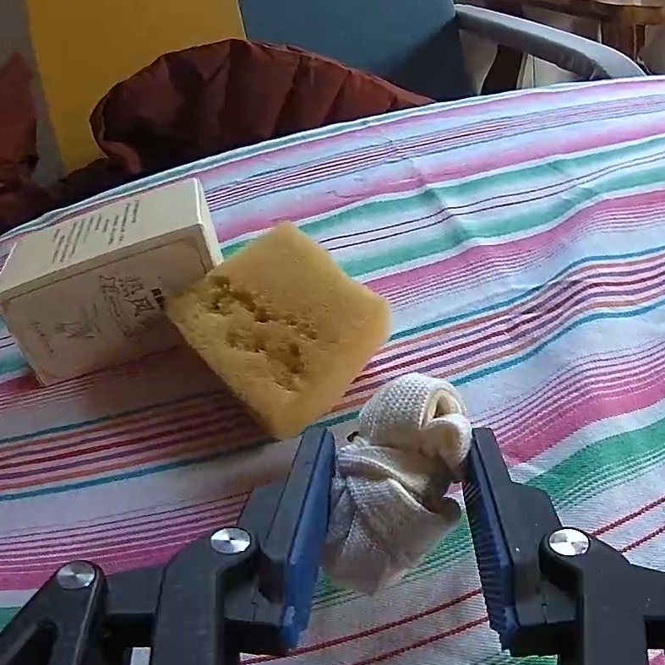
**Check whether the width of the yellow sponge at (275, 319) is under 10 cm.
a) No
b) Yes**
b)

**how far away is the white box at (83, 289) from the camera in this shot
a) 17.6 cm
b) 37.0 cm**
a)

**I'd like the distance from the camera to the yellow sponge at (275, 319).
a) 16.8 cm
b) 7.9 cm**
a)

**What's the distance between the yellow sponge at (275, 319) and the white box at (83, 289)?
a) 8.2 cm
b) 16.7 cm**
a)

